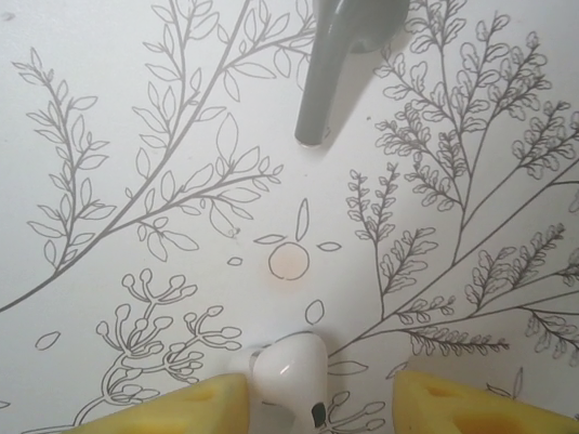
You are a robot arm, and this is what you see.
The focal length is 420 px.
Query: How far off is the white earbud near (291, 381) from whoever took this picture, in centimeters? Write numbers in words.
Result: nine centimetres
